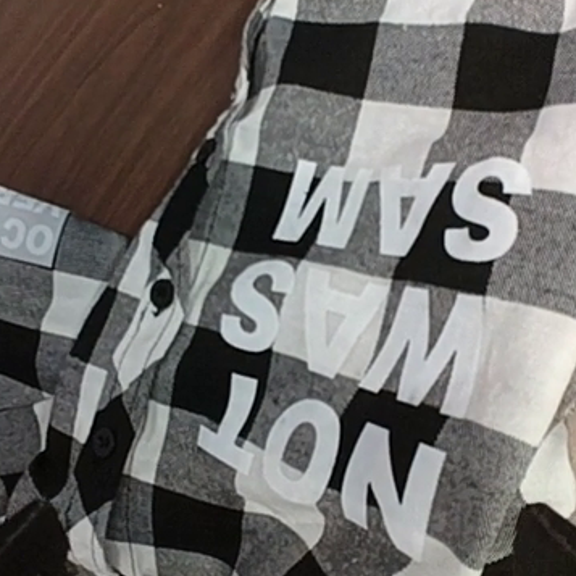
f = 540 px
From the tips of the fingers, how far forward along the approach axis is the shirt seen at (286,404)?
Approximately 8.8cm
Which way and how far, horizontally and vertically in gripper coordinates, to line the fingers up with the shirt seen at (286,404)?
Left 0.1cm; down 3.8cm
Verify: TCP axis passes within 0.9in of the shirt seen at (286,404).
No
